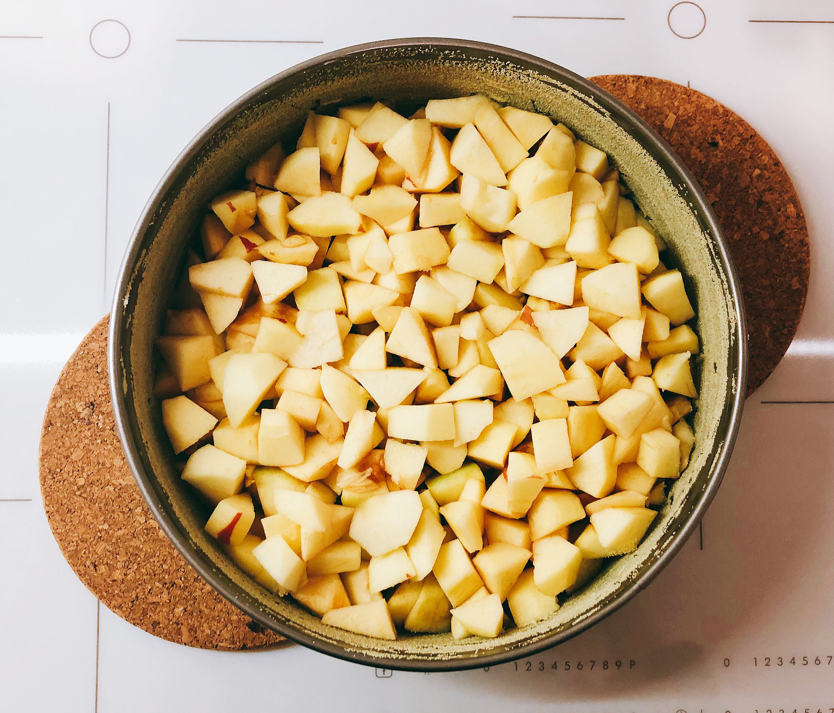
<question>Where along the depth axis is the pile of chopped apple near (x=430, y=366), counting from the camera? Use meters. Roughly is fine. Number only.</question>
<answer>0.37</answer>
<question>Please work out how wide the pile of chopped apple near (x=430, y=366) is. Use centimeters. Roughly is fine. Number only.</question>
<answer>23</answer>
